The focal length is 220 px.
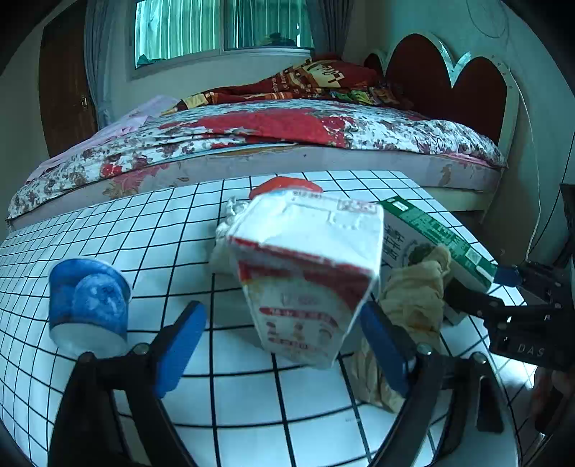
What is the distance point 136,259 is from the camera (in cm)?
21.5

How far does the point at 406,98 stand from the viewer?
0.95m

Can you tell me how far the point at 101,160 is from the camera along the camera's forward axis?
0.34 metres

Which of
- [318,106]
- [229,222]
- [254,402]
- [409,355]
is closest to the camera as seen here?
[409,355]

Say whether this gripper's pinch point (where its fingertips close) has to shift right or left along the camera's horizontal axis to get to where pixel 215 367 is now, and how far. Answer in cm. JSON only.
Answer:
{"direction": "left", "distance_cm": 4.6}

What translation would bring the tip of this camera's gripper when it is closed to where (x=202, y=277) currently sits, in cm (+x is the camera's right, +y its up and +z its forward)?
(-7.4, 0.4, 6.7)

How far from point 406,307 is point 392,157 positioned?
17.13 inches

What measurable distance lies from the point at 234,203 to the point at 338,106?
2.426 feet

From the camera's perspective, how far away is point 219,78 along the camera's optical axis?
51.49 inches

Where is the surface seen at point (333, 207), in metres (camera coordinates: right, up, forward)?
(0.019, 0.014, 0.078)

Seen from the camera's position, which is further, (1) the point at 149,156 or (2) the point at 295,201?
(1) the point at 149,156

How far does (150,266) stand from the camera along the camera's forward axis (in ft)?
0.68

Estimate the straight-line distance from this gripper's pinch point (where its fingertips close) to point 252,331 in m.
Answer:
0.04

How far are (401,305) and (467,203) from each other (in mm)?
816

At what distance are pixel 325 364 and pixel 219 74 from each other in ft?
6.24

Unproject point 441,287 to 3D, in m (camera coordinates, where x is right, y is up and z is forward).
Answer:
(0.117, -0.031, 0.127)

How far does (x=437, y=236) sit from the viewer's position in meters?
0.15

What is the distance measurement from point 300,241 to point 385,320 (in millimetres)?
63

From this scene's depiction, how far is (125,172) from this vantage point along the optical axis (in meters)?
0.36

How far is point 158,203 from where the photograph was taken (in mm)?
308

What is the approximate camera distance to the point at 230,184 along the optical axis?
342mm

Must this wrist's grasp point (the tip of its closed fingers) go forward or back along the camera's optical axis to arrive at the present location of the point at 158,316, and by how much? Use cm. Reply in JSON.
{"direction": "forward", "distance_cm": 3.2}

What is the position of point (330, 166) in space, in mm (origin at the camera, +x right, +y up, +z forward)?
(102, 162, 429)

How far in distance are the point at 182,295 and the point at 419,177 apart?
1.965ft

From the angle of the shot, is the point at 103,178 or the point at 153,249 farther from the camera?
the point at 103,178

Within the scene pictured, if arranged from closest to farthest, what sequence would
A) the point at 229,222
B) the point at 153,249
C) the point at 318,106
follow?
the point at 229,222 < the point at 153,249 < the point at 318,106
